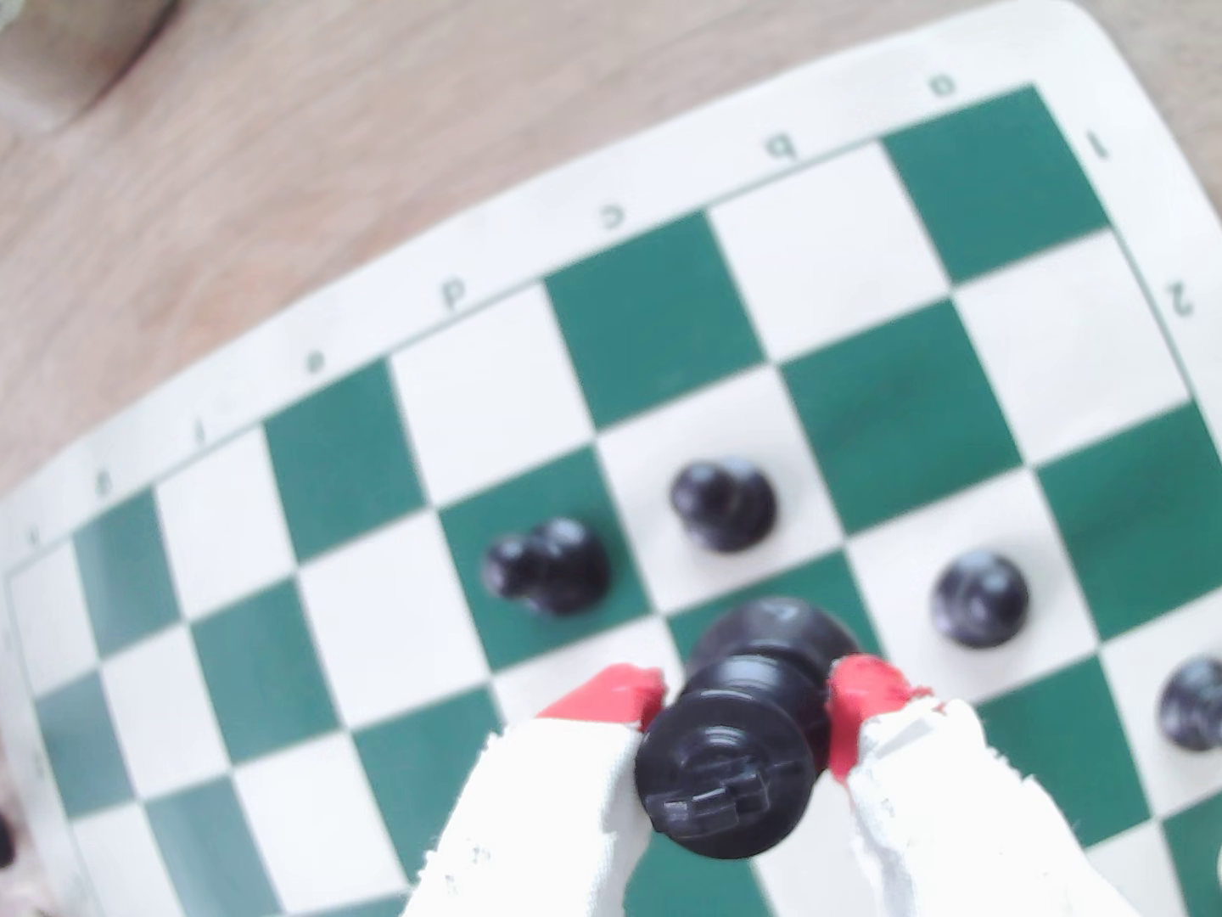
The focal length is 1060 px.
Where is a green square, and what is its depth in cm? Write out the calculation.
Location: (644, 300)
Edges: (570, 353), (733, 284)
Size in pixels = sqrt((733 - 570)^2 + (353 - 284)^2) = 177 px
Actual size: about 3.5 cm
Distance = focal length * actual size / size in pixels = 1060 * 3.5 / 177 = 21.0 cm
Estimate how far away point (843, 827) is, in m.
0.187
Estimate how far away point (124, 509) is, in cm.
22.5
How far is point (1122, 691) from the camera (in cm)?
18.2
